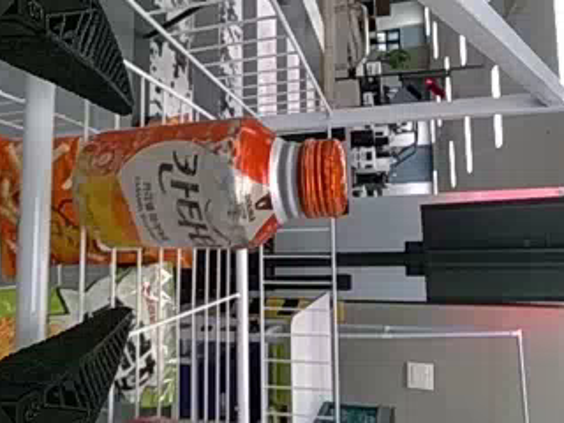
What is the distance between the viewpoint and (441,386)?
5.938 ft

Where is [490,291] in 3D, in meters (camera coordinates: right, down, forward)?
(0.662, 0.254, 1.201)

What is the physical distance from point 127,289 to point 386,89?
8168 millimetres

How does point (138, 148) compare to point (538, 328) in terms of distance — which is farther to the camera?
point (538, 328)

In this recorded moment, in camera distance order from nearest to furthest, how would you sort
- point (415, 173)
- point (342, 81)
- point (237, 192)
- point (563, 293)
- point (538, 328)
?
point (237, 192) < point (563, 293) < point (538, 328) < point (342, 81) < point (415, 173)

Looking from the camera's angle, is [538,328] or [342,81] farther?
[342,81]

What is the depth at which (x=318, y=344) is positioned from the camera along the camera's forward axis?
1323mm

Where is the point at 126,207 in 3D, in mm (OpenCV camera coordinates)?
(-75, -2, 182)

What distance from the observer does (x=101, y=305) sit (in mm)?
420

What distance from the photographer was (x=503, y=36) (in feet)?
0.740

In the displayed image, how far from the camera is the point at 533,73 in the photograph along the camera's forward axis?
0.877ft

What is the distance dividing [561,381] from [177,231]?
6.976 ft

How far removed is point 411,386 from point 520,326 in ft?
1.911

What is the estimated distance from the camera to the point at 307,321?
1.176 meters

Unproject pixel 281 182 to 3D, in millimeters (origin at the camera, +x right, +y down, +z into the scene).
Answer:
(0, -13, 174)

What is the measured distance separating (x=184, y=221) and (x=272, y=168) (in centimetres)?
4.8

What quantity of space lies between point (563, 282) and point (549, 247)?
0.111 m

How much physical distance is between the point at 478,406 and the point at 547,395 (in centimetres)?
29.8

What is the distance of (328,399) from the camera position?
4.751 feet

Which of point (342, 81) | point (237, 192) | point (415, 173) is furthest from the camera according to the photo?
point (415, 173)

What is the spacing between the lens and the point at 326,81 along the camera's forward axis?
6.033 m

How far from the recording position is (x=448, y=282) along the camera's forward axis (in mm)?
1245
